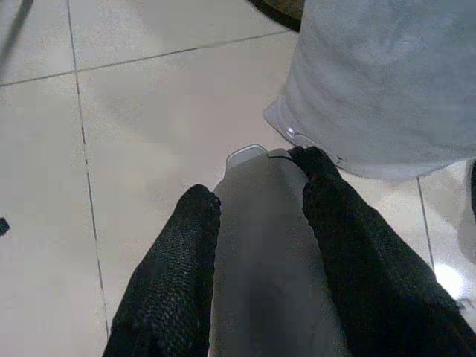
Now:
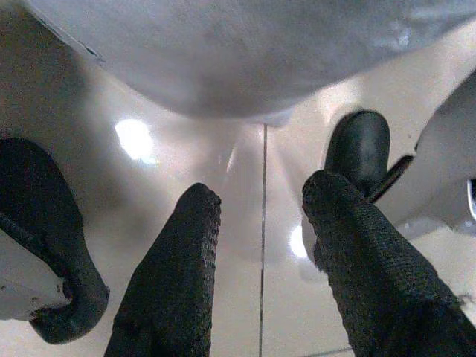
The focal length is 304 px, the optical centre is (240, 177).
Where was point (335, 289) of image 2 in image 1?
on the gripper
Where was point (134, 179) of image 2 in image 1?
hidden
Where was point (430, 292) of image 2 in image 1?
on the gripper
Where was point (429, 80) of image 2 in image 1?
out of view
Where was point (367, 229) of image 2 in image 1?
on the gripper
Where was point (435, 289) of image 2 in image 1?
on the gripper
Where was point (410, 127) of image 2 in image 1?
out of view
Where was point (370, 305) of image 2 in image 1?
on the gripper
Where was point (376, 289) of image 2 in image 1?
on the gripper
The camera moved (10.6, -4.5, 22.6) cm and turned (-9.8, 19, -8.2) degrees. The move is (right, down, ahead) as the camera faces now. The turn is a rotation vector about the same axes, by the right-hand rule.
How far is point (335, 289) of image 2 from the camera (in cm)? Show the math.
Match in image 1: it moves with the camera, so can't triangulate
Depth by eye ≈ 7.7 cm
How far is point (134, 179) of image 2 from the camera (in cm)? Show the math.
Match in image 1: hidden, so can't triangulate
Depth by eye ≈ 41.0 cm
